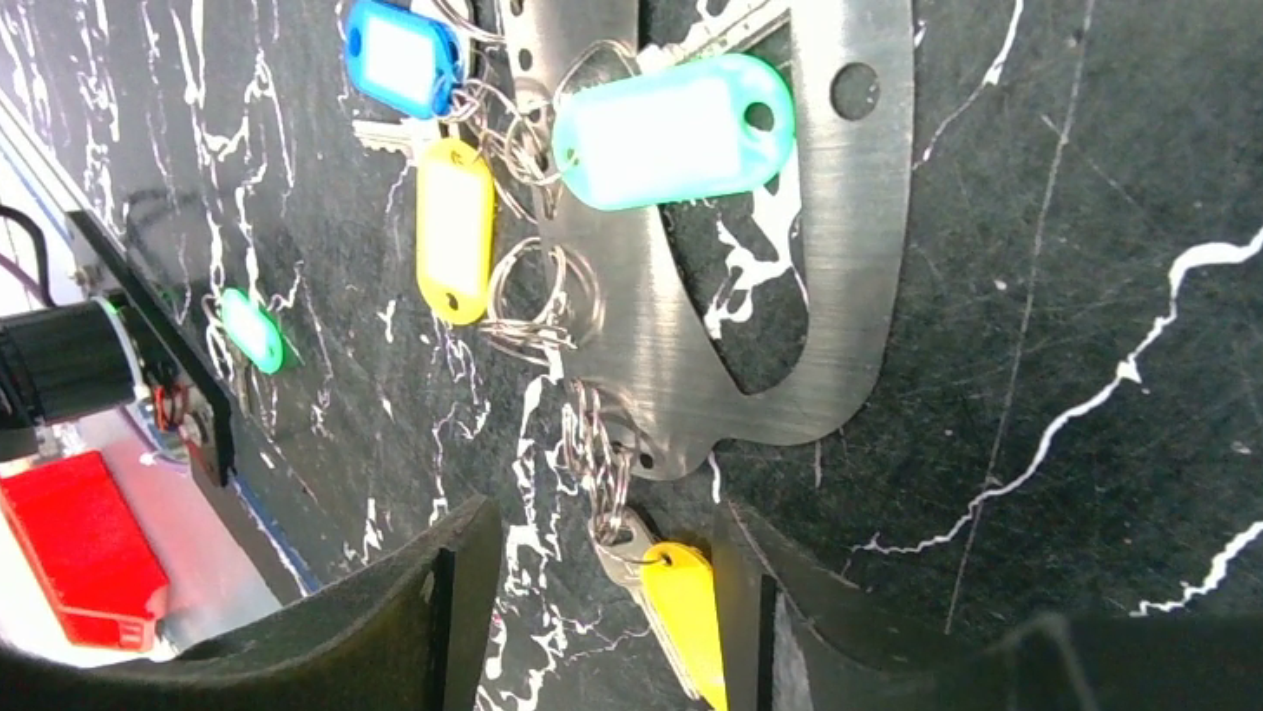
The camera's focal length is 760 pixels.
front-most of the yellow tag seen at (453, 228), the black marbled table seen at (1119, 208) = the black marbled table
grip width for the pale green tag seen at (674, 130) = 2.2 centimetres
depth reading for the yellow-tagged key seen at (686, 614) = 17.5 centimetres
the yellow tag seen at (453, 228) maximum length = 4.9 centimetres
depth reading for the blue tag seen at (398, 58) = 18.2 centimetres
